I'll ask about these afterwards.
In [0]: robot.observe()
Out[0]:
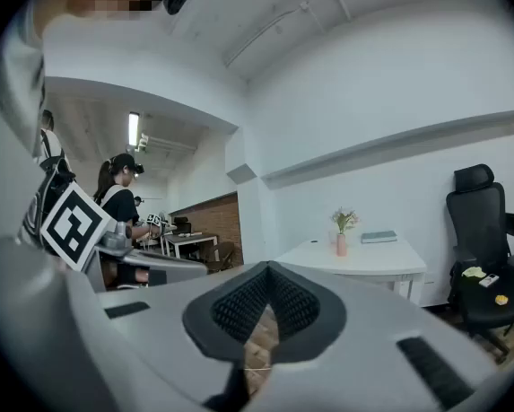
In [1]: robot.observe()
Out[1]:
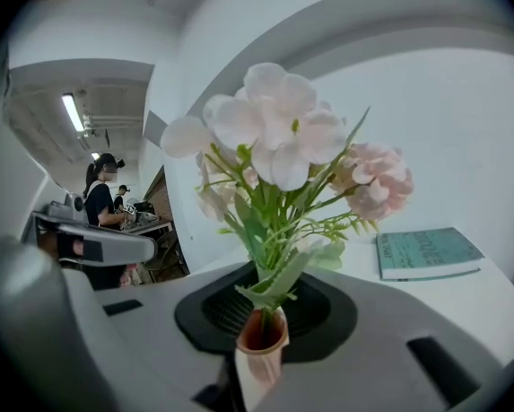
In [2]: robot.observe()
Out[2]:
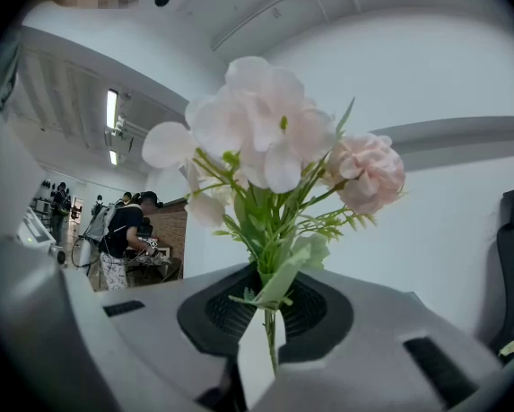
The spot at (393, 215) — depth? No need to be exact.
Approximately 0.4 m.
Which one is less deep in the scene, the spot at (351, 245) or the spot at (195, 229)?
The spot at (351, 245).
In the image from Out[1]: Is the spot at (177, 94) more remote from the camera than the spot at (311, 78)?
Yes.
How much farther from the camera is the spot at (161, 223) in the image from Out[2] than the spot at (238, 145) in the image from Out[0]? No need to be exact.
0.9 m.
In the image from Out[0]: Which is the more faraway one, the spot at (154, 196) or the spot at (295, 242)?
The spot at (154, 196).
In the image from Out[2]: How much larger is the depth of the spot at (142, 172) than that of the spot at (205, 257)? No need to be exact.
Approximately 3.4 m.
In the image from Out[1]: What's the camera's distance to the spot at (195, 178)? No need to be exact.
Approximately 0.9 m.
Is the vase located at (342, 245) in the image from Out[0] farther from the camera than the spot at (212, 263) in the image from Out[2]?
No.
